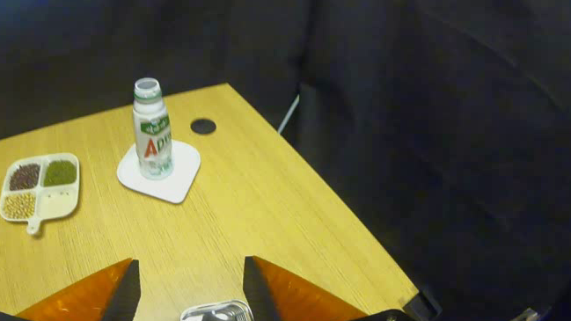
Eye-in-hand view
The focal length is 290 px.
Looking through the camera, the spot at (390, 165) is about 79.4 cm away.
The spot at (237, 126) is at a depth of 66.3 cm.
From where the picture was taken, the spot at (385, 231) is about 88.9 cm away.
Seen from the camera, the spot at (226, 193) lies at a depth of 49.8 cm.
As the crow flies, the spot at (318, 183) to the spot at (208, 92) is 42.2 cm.
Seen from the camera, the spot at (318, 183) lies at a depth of 58.1 cm.
